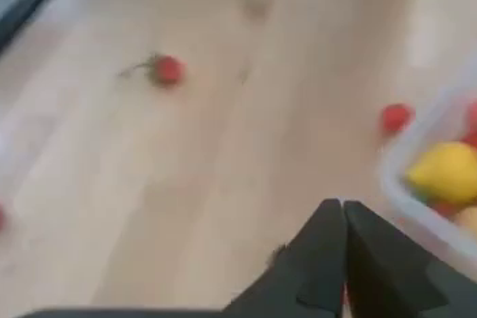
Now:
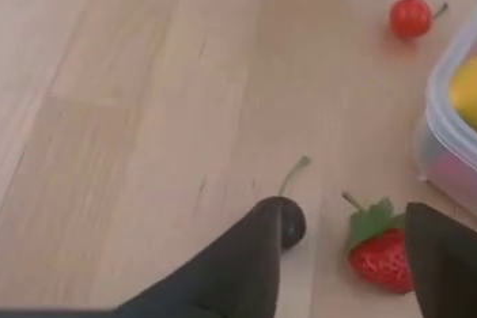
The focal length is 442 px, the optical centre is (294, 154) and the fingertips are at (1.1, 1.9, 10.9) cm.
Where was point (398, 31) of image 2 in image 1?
[387, 129]
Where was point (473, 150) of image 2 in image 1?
[409, 214]
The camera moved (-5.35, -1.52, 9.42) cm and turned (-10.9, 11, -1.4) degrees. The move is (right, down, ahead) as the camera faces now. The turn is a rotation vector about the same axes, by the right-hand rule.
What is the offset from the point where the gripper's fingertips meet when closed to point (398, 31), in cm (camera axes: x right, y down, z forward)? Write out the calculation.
In image 1: (387, 129)
Lens distortion: small
With the camera's turn undone = (387, 129) rotated by (10.9, -11, 1.4) degrees = (304, 45)
Shift in x = 304 − 398 = -94 px
Pixels from centre = 304 − 294 = 10 px
Depth = (focal length × move right − pixels from centre × move ahead) ÷ shift = (442 × (-5.35) − 10 × 9.42) ÷ (-94) = (-2364.7 − 94.2) ÷ (-94) = -2458.9 ÷ (-94) = 26.2 cm
Right of the camera = (x − centre x) × depth ÷ focal length = (398 − 294) × 26.2 ÷ 442 = 6.2 cm
Down from the camera = (y − centre y) × depth ÷ focal length = (31 − 154) × 26.2 ÷ 442 = -7.3 cm
From the fingertips = (right, down, depth) − fingertips = (6.2, -7.3, 26.2) − (1.1, 1.9, 10.9) = (5.1, -9.2, 15.3) cm
Between the fingers? no
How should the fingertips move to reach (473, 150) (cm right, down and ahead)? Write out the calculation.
In image 1: (409, 214)
Lens distortion: small
With the camera's turn undone = (409, 214) rotated by (10.9, -11, 1.4) degrees = (320, 130)
Shift in x = 320 − 473 = -153 px
Pixels from centre = 320 − 294 = 26 px
Depth = (focal length × move right − pixels from centre × move ahead) ÷ shift = (442 × (-5.35) − 26 × 9.42) ÷ (-153) = (-2364.7 − 244.92) ÷ (-153) = -2609.62 ÷ (-153) = 17.1 cm
Right of the camera = (x − centre x) × depth ÷ focal length = (473 − 294) × 17.1 ÷ 442 = 6.9 cm
Down from the camera = (y − centre y) × depth ÷ focal length = (150 − 154) × 17.1 ÷ 442 = -0.2 cm
From the fingertips = (right, down, depth) − fingertips = (6.9, -0.2, 17.1) − (1.1, 1.9, 10.9) = (5.8, -2.1, 6.2) cm
Between the fingers? no
